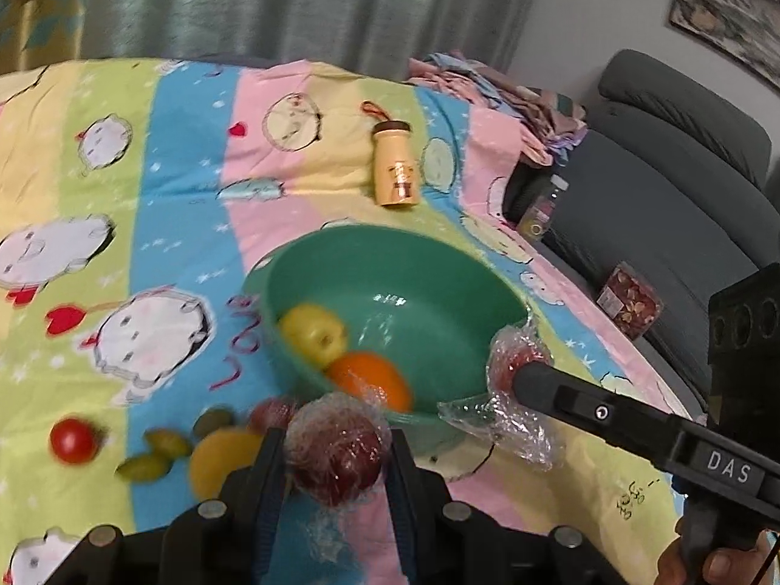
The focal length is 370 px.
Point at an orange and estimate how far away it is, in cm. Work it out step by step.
Position in the image: (363, 375)
Endpoints: (334, 361), (411, 394)
Apparent size = √((411 - 334)² + (394 - 361)²) = 84 px
True size ≈ 5.6 cm
Distance = focal length × true size / apparent size = 370 × 5.6 / 84 = 24.7 cm
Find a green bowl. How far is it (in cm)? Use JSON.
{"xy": [410, 298], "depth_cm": 35.5}
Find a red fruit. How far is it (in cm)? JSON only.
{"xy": [73, 441], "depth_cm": 17.9}
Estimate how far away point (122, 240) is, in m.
0.36
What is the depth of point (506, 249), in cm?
61.2
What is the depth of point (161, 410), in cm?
23.4
